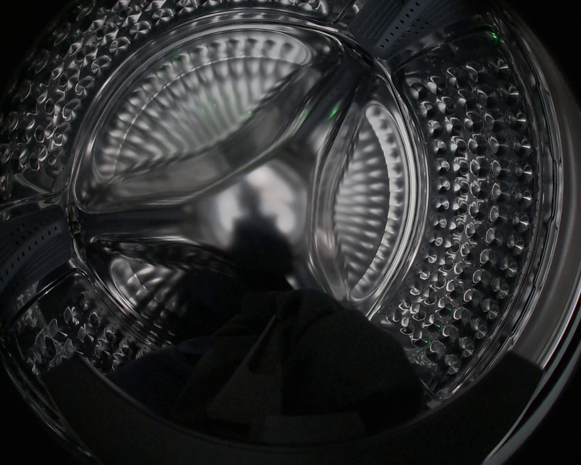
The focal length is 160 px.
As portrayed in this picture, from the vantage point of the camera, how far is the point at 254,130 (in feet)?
0.448

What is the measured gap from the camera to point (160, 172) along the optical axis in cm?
12.4

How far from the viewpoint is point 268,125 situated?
13.7cm

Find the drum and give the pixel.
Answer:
(471,181)

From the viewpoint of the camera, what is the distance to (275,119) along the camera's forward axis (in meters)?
0.137

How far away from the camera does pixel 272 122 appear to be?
0.137 metres
